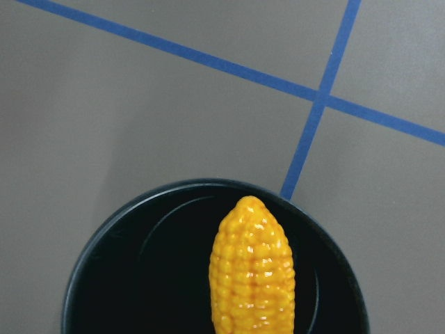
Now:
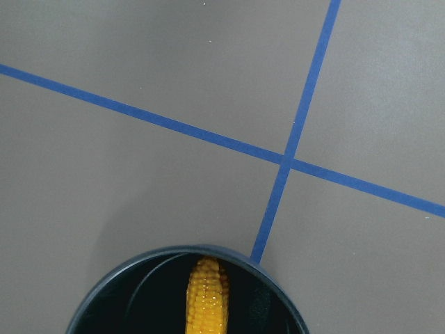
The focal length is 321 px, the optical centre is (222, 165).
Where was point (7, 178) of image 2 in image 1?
[0, 112]
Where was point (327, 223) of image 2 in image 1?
[365, 169]
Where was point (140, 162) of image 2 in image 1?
[152, 96]
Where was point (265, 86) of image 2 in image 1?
[298, 11]
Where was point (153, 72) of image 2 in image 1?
out of view
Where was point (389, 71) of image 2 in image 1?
out of view
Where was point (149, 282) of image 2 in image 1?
[163, 229]
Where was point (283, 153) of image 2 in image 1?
[317, 88]
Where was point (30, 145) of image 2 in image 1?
[25, 75]
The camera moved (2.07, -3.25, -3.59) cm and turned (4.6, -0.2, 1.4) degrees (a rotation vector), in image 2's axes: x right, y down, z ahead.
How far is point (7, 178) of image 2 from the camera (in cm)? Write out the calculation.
In image 1: (0, 112)
Lens distortion: small
With the camera's turn undone = (0, 112) rotated by (-4.6, 0.2, -1.4) degrees = (3, 144)
Disparity in y = 144 - 178 = -34 px
Pixels from centre = 144 - 165 = -21 px
Depth = (focal length * move down - pixels from centre * move ahead) / disparity = (321 * (-3.25) - (-21) * (-3.59)) / (-34) = (-1043.25 - 75.39) / (-34) = -1118.64 / (-34) = 32.9 cm
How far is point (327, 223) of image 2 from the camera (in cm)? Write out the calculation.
In image 1: (365, 169)
Lens distortion: small
With the camera's turn undone = (365, 169) rotated by (-4.6, 0.2, -1.4) degrees = (367, 191)
Disparity in x = 367 - 327 = 40 px
Pixels from centre = 367 - 222 = 145 px
Depth = (focal length * move right - pixels from centre * move ahead) / disparity = (321 * 2.07 - 145 * (-3.59)) / 40 = (664.47 - (-520.55)) / 40 = 1185.02 / 40 = 29.6 cm
